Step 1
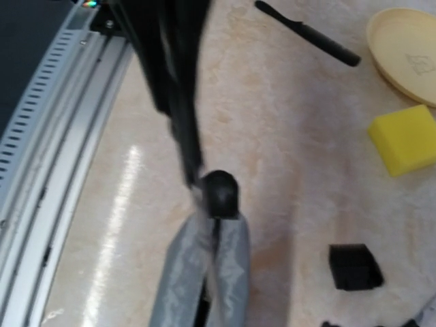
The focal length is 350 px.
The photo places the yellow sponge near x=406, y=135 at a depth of 38.3 cm.
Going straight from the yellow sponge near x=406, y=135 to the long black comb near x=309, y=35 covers 21.1 cm.
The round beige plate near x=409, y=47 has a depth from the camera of 48.8 cm.
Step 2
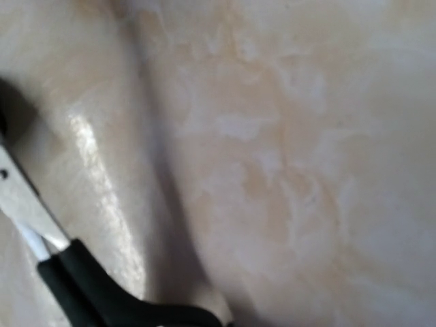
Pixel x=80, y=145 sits 11.9 cm from the camera.
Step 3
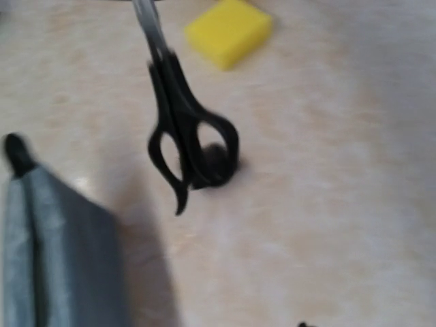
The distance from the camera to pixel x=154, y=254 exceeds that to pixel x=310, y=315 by 4.4 cm.
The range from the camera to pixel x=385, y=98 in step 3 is 36.3 cm.
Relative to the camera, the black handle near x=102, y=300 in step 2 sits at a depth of 8.5 cm.
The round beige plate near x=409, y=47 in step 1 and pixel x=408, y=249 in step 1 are 32.2 cm apart.
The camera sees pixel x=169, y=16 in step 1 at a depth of 13.8 cm.
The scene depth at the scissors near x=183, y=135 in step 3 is 14.0 cm.
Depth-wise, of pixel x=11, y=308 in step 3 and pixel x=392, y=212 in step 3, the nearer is pixel x=11, y=308 in step 3.
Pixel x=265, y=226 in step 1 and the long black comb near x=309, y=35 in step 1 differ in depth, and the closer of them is pixel x=265, y=226 in step 1.
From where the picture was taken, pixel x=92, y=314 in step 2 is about 8.5 cm away.
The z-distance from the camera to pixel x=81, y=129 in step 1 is 40.9 cm.
